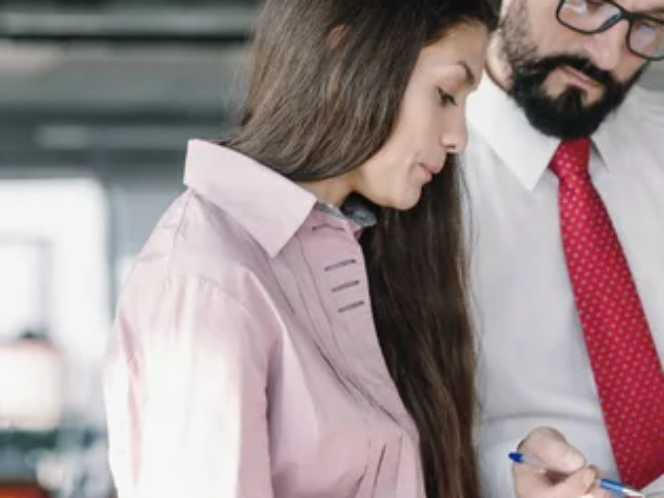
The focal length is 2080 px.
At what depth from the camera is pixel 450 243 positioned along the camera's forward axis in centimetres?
227

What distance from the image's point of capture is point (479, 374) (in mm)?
2590

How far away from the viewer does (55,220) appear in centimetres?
1206

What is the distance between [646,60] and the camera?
8.58 feet

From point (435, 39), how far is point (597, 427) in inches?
31.4

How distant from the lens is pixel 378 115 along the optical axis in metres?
1.98

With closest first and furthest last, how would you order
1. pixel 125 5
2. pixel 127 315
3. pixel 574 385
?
pixel 127 315
pixel 574 385
pixel 125 5

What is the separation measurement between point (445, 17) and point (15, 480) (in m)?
7.41

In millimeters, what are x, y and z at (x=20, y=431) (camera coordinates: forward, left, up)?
(10853, 1619, -946)

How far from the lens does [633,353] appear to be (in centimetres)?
258

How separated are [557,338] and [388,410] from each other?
2.11 feet

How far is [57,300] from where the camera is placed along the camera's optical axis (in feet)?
38.5

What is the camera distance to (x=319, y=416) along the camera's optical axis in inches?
75.2

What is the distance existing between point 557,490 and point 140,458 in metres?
0.46

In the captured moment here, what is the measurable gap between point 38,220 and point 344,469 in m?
10.1

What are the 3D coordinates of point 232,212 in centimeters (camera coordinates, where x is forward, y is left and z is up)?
(197, 9, 3)

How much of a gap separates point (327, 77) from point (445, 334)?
1.21ft

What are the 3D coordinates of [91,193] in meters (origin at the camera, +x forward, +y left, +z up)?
(12.51, 1.44, 0.34)

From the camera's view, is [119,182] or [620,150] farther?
[119,182]

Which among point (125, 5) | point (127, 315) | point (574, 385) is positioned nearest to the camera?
point (127, 315)

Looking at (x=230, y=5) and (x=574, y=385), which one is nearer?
(x=574, y=385)

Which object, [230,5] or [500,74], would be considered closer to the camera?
[500,74]

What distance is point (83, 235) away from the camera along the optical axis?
39.8 feet
